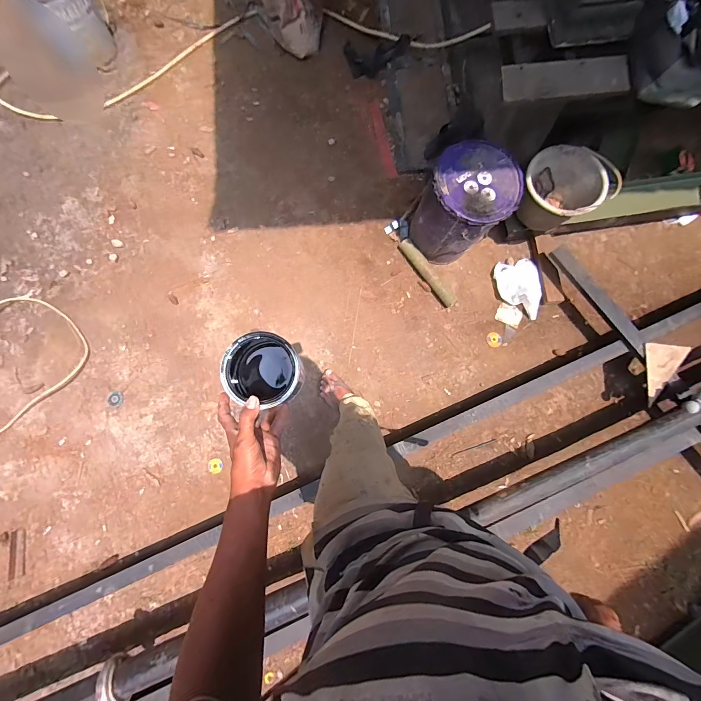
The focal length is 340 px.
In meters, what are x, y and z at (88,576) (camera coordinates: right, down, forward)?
(-0.952, 0.819, 1.230)

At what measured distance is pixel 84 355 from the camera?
1.36m

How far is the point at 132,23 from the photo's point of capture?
5.662 ft

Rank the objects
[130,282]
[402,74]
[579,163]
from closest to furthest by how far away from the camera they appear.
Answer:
[579,163]
[130,282]
[402,74]

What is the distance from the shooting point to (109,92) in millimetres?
1624

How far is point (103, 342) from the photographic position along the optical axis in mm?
1372

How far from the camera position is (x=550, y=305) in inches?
55.41

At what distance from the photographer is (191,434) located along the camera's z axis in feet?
4.31

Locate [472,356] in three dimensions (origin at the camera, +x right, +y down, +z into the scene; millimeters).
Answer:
(501, 25, 1374)

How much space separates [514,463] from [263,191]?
1567mm

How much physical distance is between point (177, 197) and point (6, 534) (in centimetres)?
147.4

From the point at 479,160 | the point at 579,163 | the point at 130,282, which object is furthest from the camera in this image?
the point at 130,282

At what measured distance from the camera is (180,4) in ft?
5.83

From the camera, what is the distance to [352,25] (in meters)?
1.71

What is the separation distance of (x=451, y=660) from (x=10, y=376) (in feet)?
6.05

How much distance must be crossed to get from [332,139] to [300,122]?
0.636 ft

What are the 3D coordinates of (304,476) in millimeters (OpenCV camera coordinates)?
(-175, 480, 1284)

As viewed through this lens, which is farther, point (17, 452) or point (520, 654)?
point (17, 452)

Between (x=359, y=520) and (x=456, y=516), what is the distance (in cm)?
16.4

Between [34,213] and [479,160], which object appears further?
[34,213]

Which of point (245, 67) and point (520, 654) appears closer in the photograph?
point (520, 654)

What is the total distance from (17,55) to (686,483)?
358.3 centimetres

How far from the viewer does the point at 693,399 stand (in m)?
1.10
